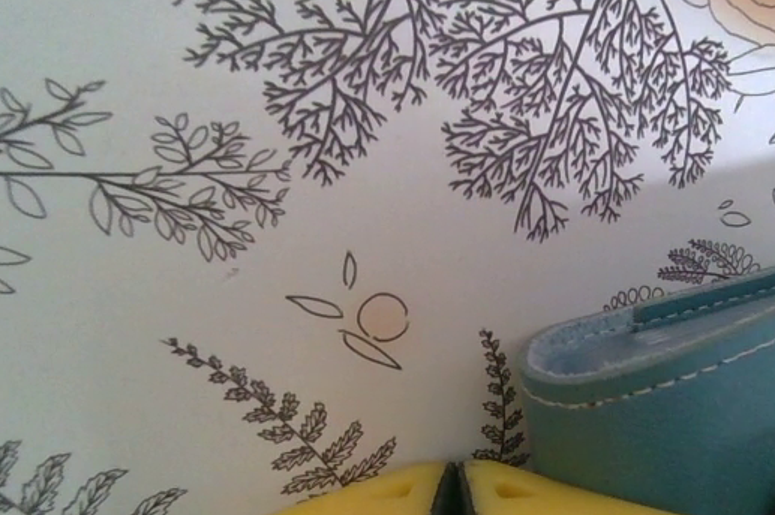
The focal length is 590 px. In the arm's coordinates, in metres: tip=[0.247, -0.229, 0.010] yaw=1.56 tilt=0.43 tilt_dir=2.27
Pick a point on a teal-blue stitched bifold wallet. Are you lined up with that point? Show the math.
Teal-blue stitched bifold wallet: pixel (717, 398)
Where the gripper would land: (469, 482)
Offset right in the image: about 0.025 m
Offset up in the image: about 0.020 m
Image right, in the arm's axes = (cos(yaw), sin(yaw)) = (cos(1.56), sin(1.56)) = (0.011, 1.000)
Image up, in the arm's axes = (-sin(yaw), cos(yaw)) = (-1.000, 0.011)
Move = offset right * image right + offset up * image up = 0.025 * (0.011, 1.000) + 0.020 * (-1.000, 0.011) = (-0.020, 0.025) m
Target = tip + move = (0.247, -0.229) + (-0.020, 0.025) = (0.227, -0.204) m
Distance to move = sqrt((-0.020)^2 + 0.025^2) = 0.032 m
Lined up (within 0.02 m)? 0.032 >= 0.02, so no
